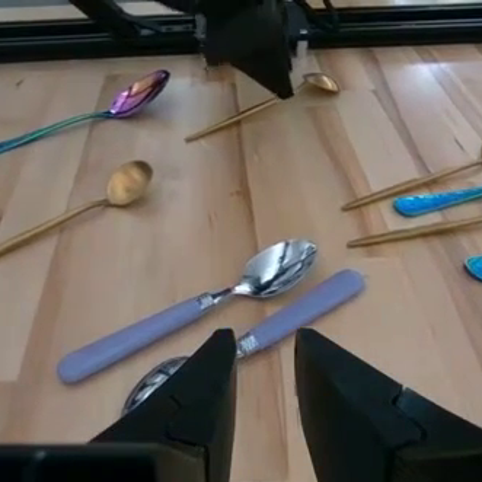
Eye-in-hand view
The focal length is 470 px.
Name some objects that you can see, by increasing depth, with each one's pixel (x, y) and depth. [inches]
- purple handled spoon: [280, 267]; 11.3 in
- purple handled spoon: [341, 287]; 11.4 in
- gold spoon: [325, 83]; 18.5 in

